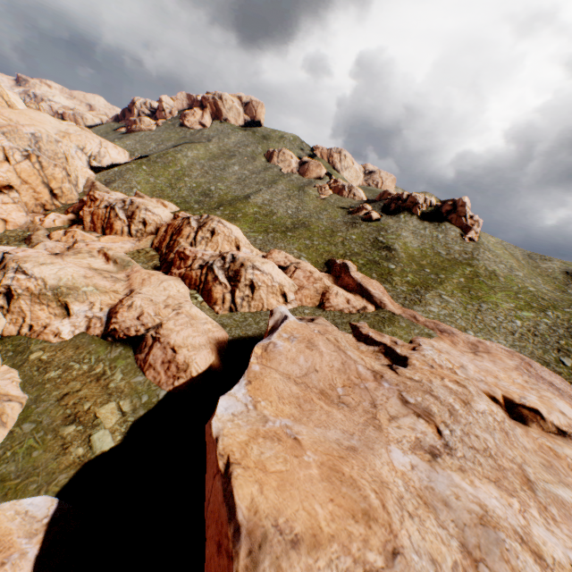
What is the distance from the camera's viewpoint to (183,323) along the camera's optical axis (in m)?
31.1

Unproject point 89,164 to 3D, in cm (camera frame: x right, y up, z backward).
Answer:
(-5273, 3279, -7688)

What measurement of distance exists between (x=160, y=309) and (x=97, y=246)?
23258 mm

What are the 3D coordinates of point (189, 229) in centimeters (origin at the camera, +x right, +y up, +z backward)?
(-1710, 1001, -5044)

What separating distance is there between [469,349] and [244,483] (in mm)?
33035

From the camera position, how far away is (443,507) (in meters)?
13.8

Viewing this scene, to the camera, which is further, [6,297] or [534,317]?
[534,317]

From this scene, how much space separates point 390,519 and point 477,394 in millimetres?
14447

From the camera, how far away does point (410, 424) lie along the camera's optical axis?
60.2 ft

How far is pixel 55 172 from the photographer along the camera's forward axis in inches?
2379

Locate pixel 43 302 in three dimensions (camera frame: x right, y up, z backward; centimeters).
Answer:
(-2605, -178, -3070)

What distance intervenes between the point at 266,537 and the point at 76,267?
3695cm

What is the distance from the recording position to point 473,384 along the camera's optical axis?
2291cm

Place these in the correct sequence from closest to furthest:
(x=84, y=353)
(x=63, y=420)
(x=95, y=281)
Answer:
(x=63, y=420) < (x=84, y=353) < (x=95, y=281)

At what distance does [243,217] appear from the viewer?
7019 cm

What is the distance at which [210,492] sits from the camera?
480 inches

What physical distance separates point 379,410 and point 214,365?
1620 centimetres

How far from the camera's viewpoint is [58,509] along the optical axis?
55.8 ft

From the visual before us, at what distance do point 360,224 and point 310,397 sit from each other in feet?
193

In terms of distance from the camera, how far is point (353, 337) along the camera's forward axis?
111ft

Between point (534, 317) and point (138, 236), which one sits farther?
point (138, 236)

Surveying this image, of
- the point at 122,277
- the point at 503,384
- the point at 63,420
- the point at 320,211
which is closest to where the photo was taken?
the point at 63,420
